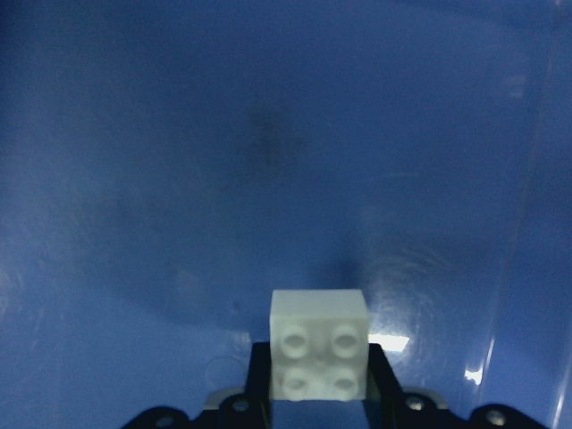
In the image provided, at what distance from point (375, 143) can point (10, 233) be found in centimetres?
15.1

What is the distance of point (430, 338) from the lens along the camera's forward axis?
181mm

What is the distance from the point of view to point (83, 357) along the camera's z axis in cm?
17.2

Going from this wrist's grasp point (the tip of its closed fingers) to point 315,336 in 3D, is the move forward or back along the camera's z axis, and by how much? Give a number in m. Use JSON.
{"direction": "back", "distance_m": 0.018}

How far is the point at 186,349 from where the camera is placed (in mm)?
175

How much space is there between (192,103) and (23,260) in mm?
92

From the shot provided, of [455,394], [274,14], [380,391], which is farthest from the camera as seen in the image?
[455,394]

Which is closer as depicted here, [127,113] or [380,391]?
[380,391]

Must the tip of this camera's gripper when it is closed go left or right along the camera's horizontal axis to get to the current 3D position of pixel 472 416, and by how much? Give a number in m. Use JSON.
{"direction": "right", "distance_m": 0.036}

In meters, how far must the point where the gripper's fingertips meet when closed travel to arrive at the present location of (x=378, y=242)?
0.055

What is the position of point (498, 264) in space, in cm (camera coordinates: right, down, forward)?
(9.1, 2.1, 17.9)

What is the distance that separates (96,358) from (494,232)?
0.578 feet

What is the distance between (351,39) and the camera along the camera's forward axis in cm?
16.4

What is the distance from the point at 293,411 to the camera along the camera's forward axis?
18.1cm

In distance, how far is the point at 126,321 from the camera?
0.171 m

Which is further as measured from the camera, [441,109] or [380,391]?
[441,109]

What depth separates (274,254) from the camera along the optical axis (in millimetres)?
172

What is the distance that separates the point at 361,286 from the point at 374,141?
0.061m

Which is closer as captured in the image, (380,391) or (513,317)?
(380,391)

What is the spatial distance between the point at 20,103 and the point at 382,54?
14.2 centimetres

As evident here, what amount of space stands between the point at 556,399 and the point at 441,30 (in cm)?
15.0

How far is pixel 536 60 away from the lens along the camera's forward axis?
169mm

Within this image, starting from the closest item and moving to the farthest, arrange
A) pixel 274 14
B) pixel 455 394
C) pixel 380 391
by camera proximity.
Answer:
pixel 380 391 < pixel 274 14 < pixel 455 394

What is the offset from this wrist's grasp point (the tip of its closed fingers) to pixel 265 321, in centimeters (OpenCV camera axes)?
(-2.2, -1.3, 1.5)

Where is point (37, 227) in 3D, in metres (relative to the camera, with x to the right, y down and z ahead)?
(-0.099, 0.004, 0.164)

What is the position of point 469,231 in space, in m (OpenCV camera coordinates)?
(0.077, 0.006, 0.176)

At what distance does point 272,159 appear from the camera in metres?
0.167
